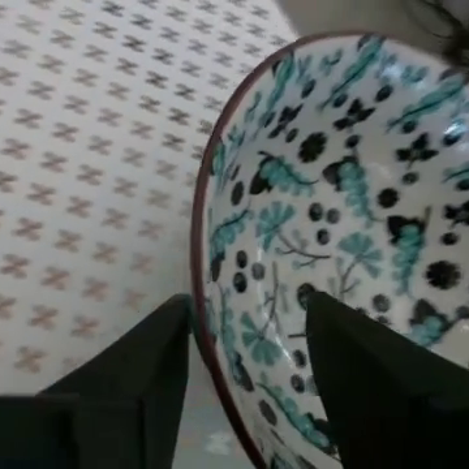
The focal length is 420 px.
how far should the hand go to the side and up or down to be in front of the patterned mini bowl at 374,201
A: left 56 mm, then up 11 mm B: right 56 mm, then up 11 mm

B

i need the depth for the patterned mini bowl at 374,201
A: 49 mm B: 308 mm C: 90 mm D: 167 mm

D

